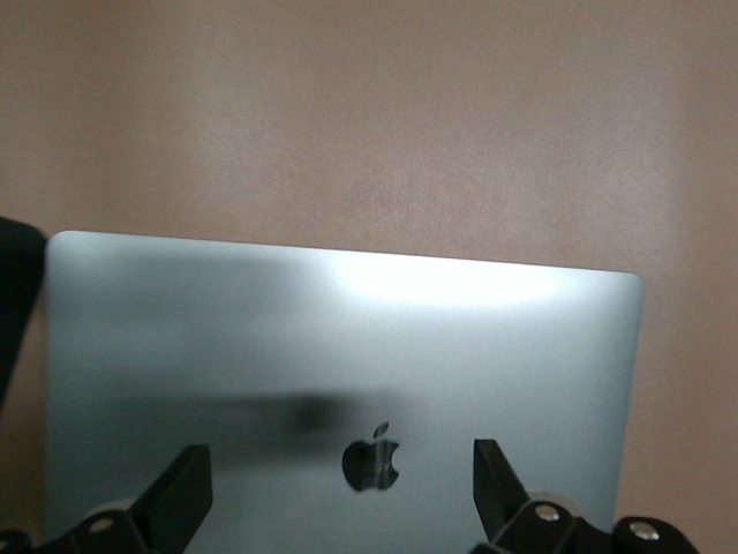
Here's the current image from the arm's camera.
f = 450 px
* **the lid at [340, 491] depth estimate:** 23 cm
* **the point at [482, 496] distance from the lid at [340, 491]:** 12 cm
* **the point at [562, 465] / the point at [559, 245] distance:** 13 cm
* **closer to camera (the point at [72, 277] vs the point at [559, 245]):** The point at [72, 277]
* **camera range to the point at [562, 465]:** 26 cm
